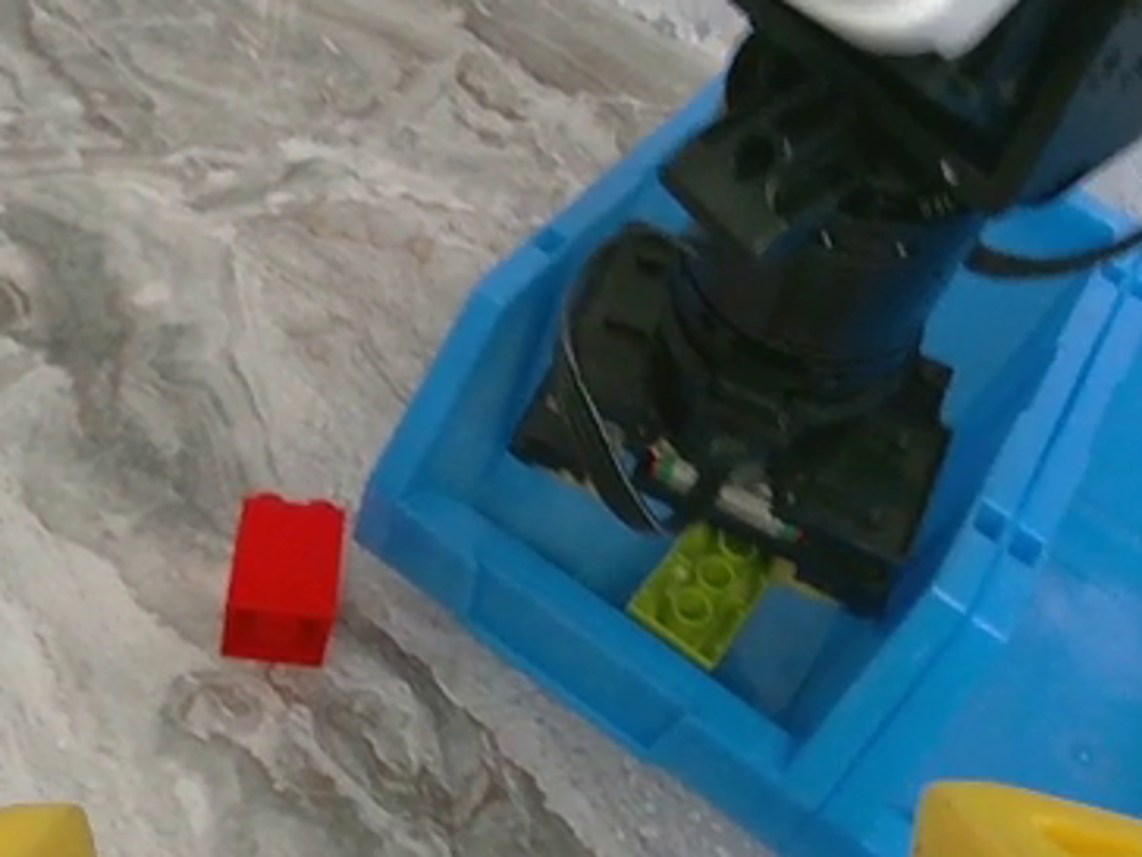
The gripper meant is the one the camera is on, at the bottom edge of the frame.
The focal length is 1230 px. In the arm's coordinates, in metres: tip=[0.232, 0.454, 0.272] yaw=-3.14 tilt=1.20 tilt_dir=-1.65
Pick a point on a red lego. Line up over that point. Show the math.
Red lego: pixel (287, 566)
Going straight down, the gripper lands: below the image
Offset right in the image ≈ -0.021 m
Offset up in the image ≈ 0.169 m
Image right, in the arm's axes = (cos(yaw), sin(yaw)) = (cos(-3.14), sin(-3.14)) = (-1.000, -0.002)
Image up, in the arm's axes = (-sin(yaw), cos(yaw)) = (0.002, -1.000)
Move = offset right · image right + offset up · image up = -0.021 · (-1.000, -0.002) + 0.169 · (0.002, -1.000) = (0.021, -0.169) m
Goal = tip + move = (0.232, 0.454) + (0.021, -0.169) = (0.253, 0.285) m
Distance to move = √(0.021² + (-0.169)²) = 0.170 m
Lined up before the move (within 0.02 m)? 0.170 ≥ 0.02, so no
